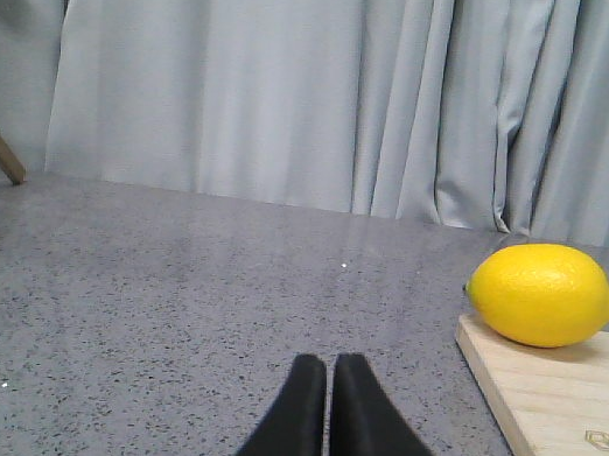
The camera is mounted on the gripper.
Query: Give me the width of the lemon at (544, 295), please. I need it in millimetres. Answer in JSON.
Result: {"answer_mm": 75}
